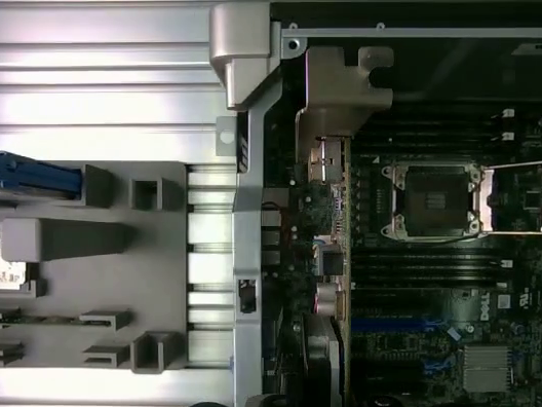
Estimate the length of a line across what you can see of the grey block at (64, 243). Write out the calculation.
Real size ~ 2.8 cm
Edge pixels: (64, 220), (64, 258)
Apparent size = 258 - 220 = 38 px
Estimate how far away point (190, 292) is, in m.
0.409
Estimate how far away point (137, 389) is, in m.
0.413
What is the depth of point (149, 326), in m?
0.406
